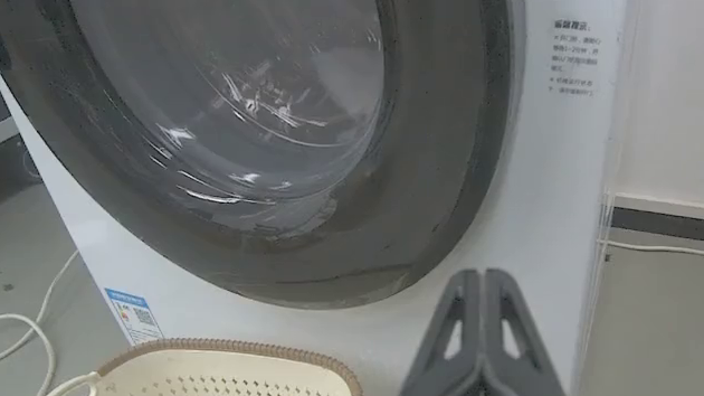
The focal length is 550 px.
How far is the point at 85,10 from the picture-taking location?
54.5cm

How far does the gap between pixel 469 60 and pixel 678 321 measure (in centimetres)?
64.3

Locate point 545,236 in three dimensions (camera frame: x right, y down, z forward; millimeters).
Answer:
(149, 29, 407)

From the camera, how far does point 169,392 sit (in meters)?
0.664

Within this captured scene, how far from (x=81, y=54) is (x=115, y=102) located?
4.8 cm

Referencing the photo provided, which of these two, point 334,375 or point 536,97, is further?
point 334,375

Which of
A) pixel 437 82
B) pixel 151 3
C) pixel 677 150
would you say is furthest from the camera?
pixel 677 150

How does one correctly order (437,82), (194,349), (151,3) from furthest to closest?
1. (194,349)
2. (151,3)
3. (437,82)

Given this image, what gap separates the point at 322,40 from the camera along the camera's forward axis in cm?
47.8

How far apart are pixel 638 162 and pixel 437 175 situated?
658 millimetres

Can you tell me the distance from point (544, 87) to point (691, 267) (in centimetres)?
67.2

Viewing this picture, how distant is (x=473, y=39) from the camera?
0.310 metres

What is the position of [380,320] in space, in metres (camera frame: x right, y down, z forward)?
(0.027, 0.124, 0.551)

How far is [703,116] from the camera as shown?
779mm

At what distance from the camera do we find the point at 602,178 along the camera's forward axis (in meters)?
0.365

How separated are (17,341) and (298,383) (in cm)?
56.6

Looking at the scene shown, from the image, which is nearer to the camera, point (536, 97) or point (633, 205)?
point (536, 97)

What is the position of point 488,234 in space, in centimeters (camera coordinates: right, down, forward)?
(10.9, 2.9, 43.3)

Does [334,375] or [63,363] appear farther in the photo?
[63,363]

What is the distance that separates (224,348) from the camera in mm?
625

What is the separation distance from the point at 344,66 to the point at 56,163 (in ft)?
1.211

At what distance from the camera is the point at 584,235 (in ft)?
1.282

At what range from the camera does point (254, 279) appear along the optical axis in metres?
0.535
